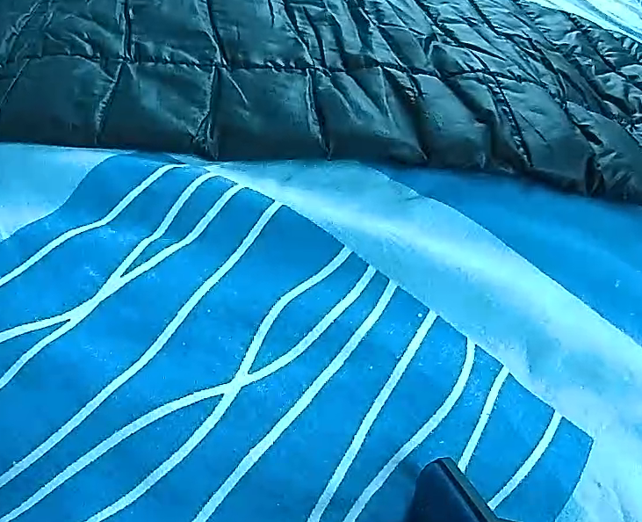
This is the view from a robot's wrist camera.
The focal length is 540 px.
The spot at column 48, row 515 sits 8 cm from the camera.
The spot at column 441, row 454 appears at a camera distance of 11 cm.
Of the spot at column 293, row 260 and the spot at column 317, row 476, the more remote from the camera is the spot at column 293, row 260.
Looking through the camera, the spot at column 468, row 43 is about 23 cm away.
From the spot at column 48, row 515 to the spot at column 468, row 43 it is 24 cm.
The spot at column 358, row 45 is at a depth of 21 cm.
